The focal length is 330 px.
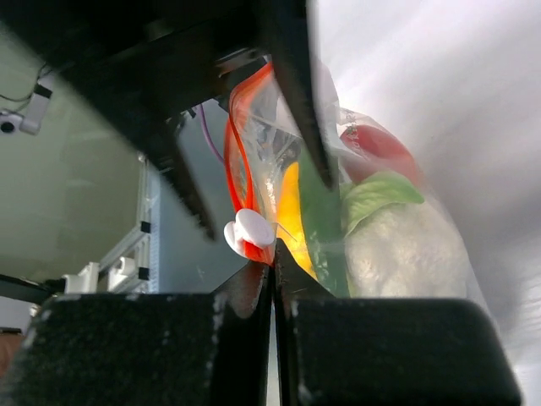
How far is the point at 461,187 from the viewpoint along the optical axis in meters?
0.322

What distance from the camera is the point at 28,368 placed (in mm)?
30

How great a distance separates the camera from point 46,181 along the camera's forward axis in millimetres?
1411

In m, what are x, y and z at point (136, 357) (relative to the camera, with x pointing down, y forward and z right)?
(0.014, 0.031, -0.013)

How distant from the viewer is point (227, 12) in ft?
0.501

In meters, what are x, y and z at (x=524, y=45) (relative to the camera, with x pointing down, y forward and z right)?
(-0.156, 0.318, 0.243)

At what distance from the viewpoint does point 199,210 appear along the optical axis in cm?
17.2

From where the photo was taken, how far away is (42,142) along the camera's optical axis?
1395mm

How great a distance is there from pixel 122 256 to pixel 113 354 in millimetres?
913

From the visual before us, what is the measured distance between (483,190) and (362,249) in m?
0.164

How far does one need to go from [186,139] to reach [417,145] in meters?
0.613

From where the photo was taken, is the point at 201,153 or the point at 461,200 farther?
the point at 201,153

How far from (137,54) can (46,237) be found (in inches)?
63.32

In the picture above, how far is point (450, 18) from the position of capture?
15.26 inches

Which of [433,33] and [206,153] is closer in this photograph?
[433,33]

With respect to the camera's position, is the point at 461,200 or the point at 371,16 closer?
the point at 461,200

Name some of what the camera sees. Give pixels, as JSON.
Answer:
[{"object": "zipper", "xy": [237, 160]}]

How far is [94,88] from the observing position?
0.414ft
